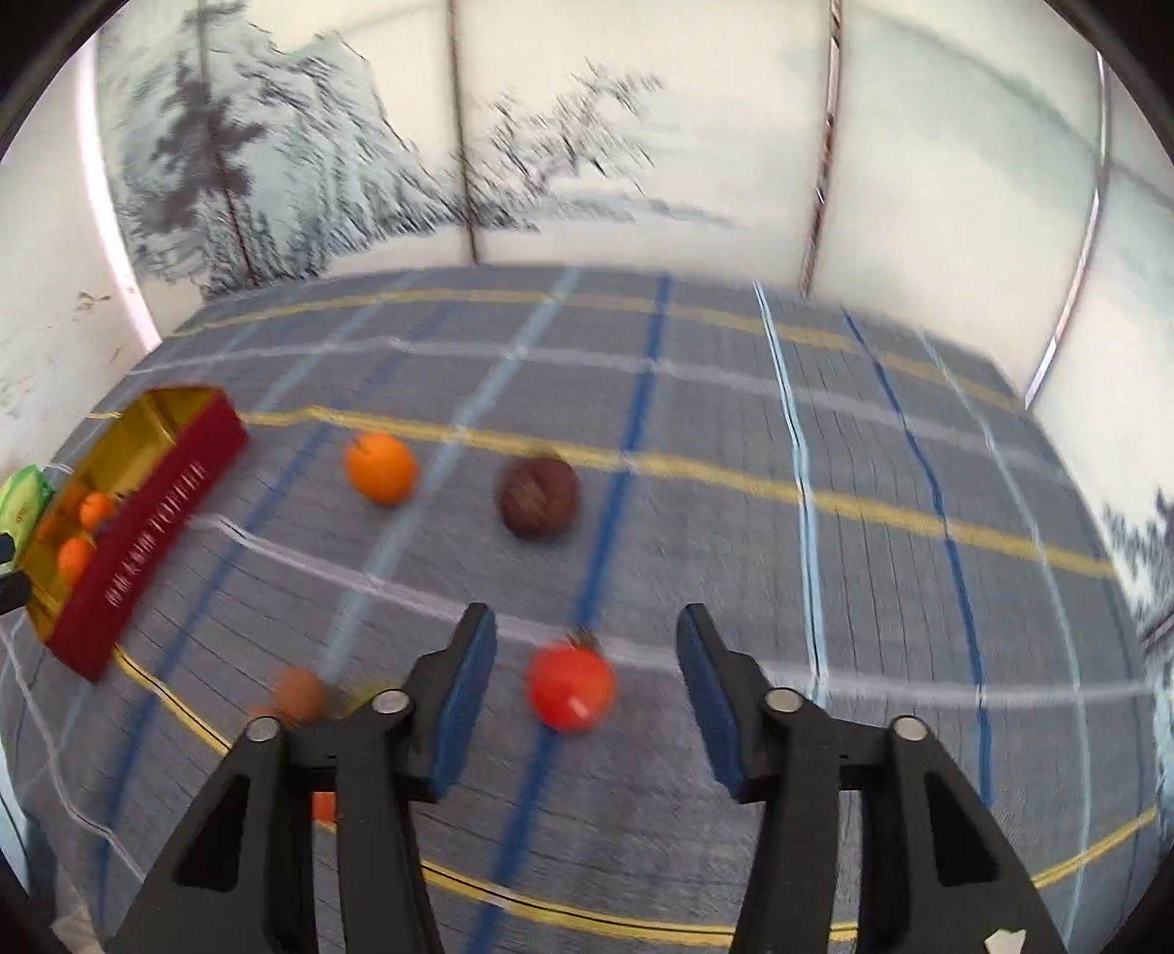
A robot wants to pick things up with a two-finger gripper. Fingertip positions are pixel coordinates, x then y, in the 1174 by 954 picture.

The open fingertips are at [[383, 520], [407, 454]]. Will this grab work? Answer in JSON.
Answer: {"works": true}

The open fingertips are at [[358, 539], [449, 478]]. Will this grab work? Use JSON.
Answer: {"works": false, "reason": "slips"}

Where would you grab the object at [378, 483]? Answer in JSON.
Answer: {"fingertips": [[343, 521], [432, 450]]}

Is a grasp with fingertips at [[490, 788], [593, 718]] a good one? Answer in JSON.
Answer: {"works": false, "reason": "finger_hits_object"}

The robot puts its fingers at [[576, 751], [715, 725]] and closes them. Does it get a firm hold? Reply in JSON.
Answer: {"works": false, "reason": "slips"}

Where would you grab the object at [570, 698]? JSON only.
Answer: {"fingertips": [[503, 702], [639, 685]]}

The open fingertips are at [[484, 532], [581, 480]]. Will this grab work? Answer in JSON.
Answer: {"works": true}

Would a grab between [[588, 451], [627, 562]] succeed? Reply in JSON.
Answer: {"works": false, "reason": "misses"}

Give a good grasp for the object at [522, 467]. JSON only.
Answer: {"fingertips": [[478, 519], [602, 502]]}

